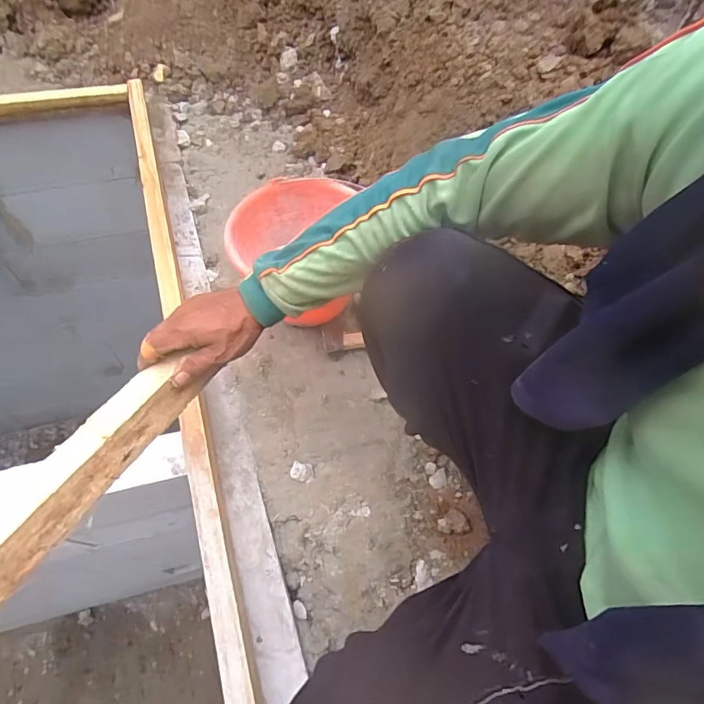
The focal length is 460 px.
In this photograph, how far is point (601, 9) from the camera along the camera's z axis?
2.723 ft

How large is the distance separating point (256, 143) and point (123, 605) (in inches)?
73.79

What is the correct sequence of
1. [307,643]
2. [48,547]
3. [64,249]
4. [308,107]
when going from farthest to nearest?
[64,249] → [308,107] → [307,643] → [48,547]

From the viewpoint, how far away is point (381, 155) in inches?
38.51

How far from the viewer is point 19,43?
3.765ft

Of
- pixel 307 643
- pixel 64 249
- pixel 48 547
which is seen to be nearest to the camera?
pixel 48 547

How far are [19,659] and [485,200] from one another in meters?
2.34

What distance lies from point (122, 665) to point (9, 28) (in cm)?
216.9

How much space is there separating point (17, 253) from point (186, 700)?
5.734ft

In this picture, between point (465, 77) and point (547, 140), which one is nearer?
point (547, 140)

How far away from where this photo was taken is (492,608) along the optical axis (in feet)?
1.20

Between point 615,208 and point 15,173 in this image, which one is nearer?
point 615,208

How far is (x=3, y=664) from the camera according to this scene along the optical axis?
1.69 metres

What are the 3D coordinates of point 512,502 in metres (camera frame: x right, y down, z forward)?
(0.133, 0.127, 0.393)

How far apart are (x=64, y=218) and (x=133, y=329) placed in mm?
556

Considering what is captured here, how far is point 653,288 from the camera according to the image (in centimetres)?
24.1

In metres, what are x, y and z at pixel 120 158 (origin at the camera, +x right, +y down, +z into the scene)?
(-0.603, -0.502, 1.169)

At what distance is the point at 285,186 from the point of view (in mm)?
769

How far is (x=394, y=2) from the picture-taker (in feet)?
3.27

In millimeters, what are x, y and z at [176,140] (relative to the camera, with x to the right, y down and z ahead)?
(-406, -487, 1047)

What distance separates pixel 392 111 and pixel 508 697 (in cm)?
99.3

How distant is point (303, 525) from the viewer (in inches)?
26.90

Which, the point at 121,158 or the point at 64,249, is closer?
the point at 121,158
